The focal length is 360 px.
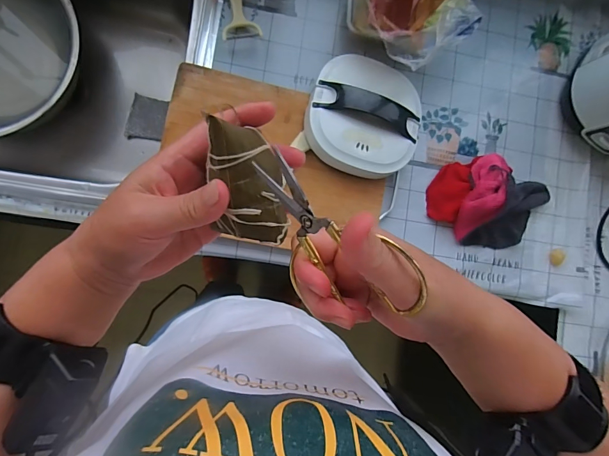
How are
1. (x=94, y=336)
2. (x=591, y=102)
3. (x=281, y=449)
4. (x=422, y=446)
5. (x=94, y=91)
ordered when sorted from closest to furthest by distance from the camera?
(x=281, y=449) → (x=422, y=446) → (x=94, y=336) → (x=591, y=102) → (x=94, y=91)

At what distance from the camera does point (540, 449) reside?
23.0cm

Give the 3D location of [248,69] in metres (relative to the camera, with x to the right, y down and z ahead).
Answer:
(-0.088, -0.247, 0.547)

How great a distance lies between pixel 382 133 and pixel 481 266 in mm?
274

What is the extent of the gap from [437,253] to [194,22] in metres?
0.53

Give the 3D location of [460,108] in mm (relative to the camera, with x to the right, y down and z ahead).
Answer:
(260, -201, 597)

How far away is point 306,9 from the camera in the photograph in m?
0.57

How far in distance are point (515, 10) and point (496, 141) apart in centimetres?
23.5

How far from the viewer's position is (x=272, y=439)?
192 millimetres

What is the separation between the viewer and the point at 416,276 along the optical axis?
18.4 centimetres

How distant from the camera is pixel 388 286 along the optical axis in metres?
0.19

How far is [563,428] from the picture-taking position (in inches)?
8.90

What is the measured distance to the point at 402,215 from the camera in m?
0.57

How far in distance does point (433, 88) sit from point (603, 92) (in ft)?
0.78

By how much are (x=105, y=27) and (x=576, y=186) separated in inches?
35.66

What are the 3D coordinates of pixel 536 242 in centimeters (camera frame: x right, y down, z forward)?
(38.3, 2.3, 59.9)

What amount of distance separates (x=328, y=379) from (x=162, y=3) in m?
0.73

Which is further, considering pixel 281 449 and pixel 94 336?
pixel 94 336

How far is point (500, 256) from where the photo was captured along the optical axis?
1.952 feet

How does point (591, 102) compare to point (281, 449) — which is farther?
point (591, 102)

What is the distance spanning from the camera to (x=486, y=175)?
21.43 inches

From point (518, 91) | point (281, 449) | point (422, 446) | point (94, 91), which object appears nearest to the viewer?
point (281, 449)

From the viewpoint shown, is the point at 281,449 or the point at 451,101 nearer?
the point at 281,449
